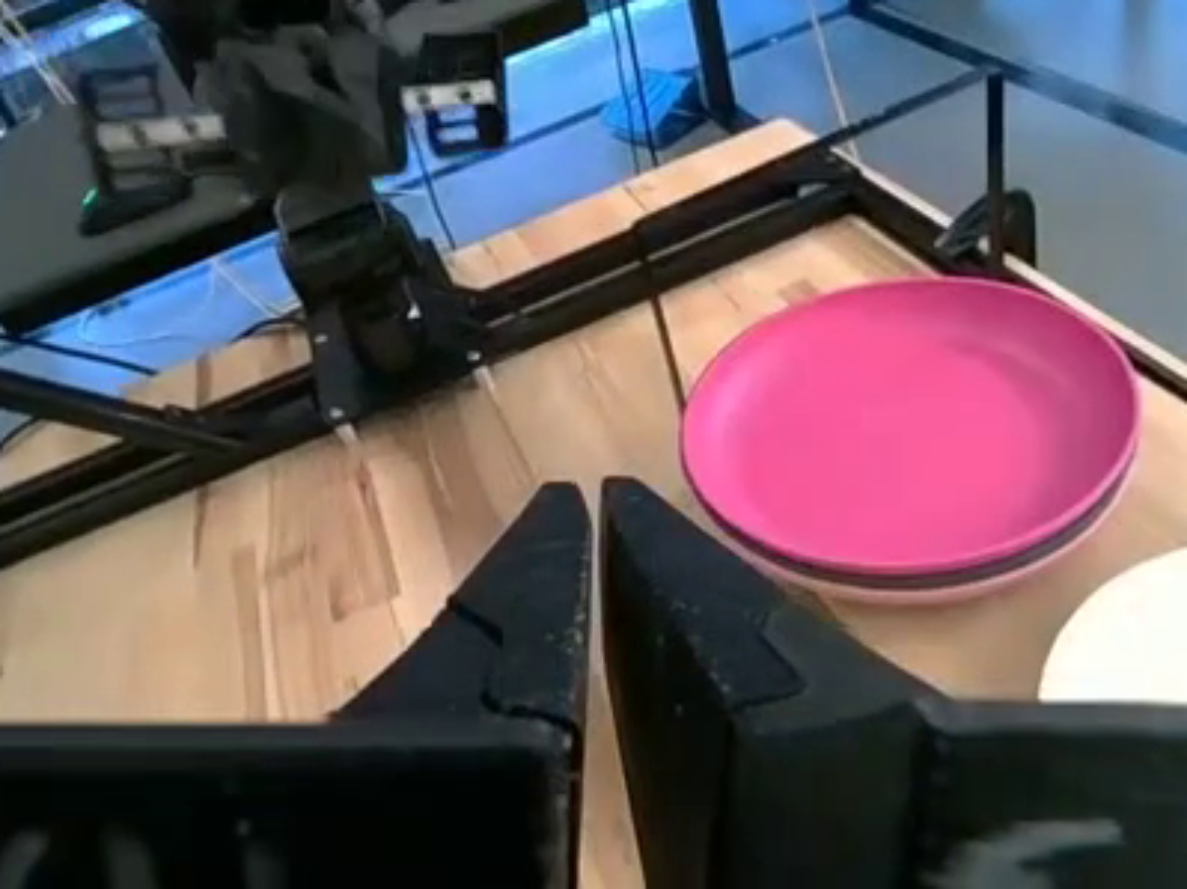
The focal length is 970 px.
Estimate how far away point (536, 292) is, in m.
0.770
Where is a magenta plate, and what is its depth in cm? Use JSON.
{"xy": [911, 414], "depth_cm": 46.5}
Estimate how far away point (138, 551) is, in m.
0.679
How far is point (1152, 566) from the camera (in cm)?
36.7
